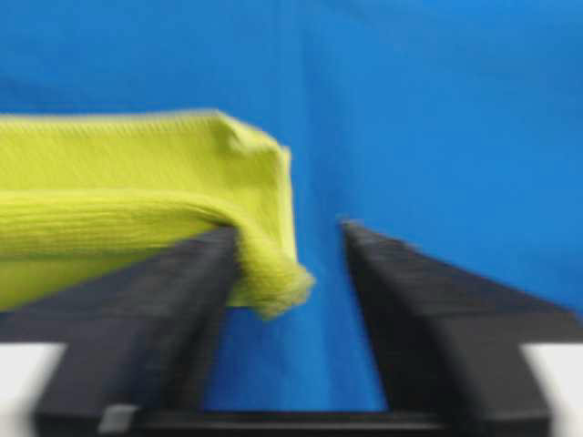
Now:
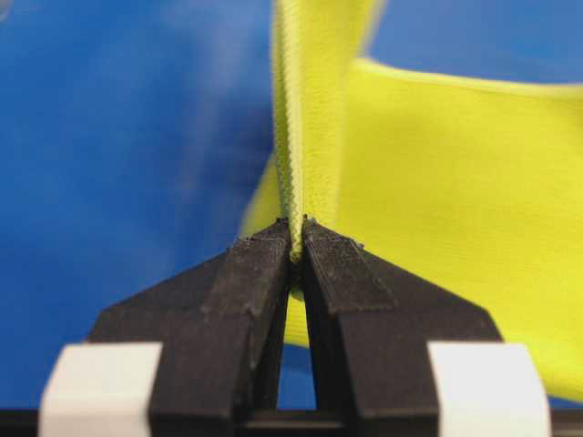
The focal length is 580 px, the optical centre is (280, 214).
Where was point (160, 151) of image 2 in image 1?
out of view
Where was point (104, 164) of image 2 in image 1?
out of view
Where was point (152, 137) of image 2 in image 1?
out of view
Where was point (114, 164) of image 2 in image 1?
out of view
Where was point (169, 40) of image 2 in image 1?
out of view
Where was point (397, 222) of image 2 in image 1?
out of view
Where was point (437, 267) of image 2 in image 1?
out of view
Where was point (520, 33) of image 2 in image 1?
[35, 56]
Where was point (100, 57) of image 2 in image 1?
out of view
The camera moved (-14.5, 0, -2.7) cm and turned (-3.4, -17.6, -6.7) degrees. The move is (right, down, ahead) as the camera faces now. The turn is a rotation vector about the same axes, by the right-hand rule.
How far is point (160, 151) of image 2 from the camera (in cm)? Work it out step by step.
In image 1: out of view, so can't triangulate
Depth by eye ≈ 30.0 cm
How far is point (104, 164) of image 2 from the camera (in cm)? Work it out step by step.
In image 1: out of view, so can't triangulate
Depth by eye ≈ 30.0 cm
